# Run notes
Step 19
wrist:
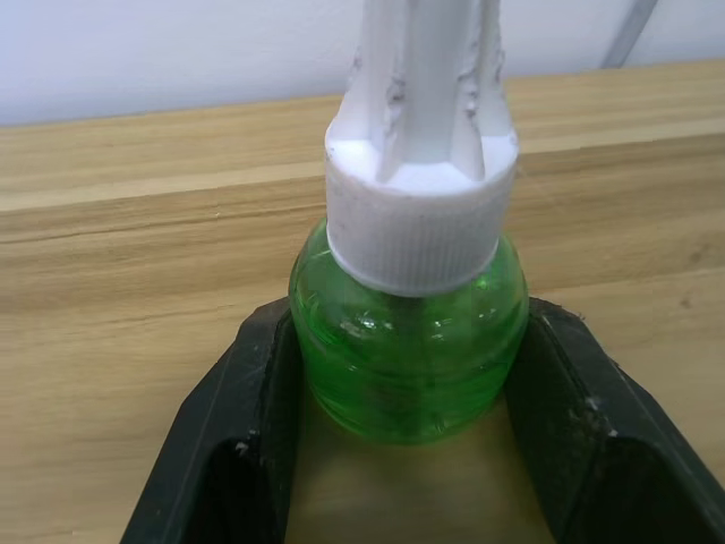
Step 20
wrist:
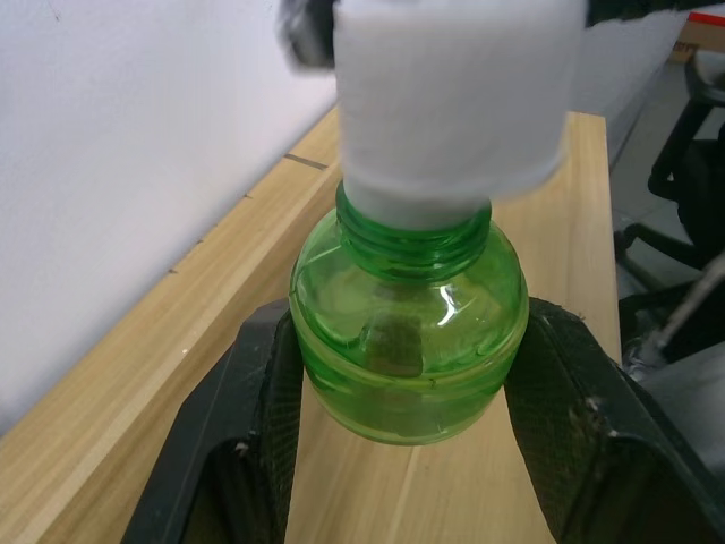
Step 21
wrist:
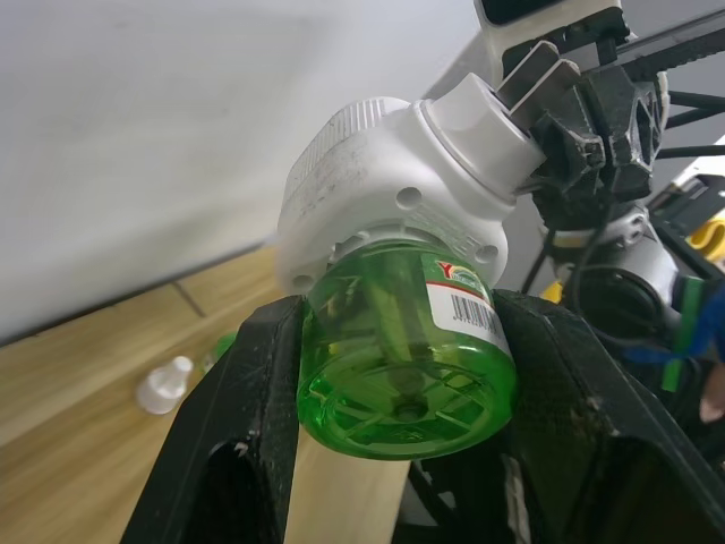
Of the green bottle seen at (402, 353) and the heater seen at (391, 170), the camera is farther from the heater.
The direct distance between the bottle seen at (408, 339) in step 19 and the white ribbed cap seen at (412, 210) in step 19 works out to 21 mm.
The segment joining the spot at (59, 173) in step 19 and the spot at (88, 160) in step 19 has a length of 10 mm.
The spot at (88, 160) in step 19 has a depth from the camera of 150 mm.
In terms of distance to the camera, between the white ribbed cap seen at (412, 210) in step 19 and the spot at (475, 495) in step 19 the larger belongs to the spot at (475, 495) in step 19.
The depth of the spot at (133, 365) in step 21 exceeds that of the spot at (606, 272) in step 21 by 97 mm.
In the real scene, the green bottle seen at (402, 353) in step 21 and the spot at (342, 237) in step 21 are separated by 37 mm, point to point.
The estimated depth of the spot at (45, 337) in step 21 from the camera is 299 mm.
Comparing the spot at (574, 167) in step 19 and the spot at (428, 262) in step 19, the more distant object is the spot at (574, 167) in step 19.
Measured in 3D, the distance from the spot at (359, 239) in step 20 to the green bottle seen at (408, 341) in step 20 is 18 mm.
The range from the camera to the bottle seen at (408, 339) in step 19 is 66 mm.
